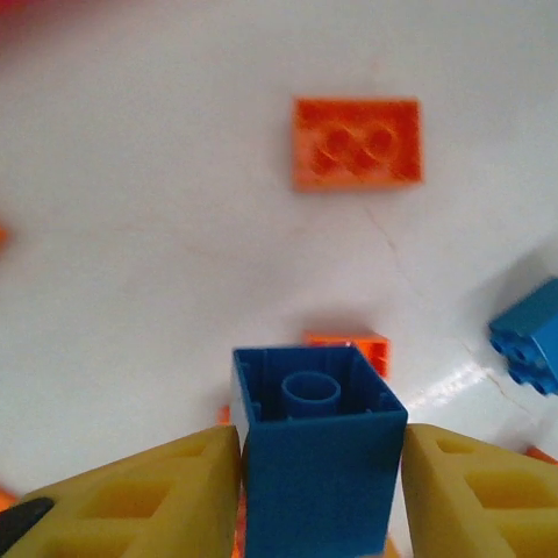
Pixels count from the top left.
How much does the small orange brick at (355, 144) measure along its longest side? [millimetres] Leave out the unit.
47
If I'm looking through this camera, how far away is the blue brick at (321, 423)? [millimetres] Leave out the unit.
86
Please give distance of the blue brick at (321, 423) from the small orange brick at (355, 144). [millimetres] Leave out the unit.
113
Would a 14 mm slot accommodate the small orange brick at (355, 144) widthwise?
no
